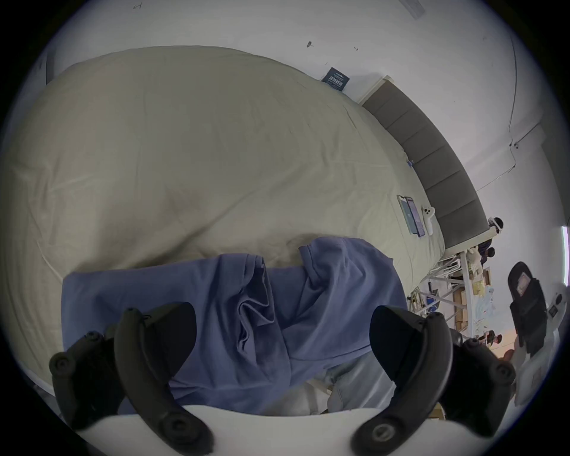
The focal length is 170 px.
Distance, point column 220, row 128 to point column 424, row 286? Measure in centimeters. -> approximately 229.1 centimetres
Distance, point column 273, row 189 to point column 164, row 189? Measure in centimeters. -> approximately 13.5 centimetres
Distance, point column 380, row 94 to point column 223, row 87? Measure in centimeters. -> approximately 112.0 centimetres
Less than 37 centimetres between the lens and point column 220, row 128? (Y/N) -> Y
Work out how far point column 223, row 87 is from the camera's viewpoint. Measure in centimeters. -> approximately 25.9 centimetres
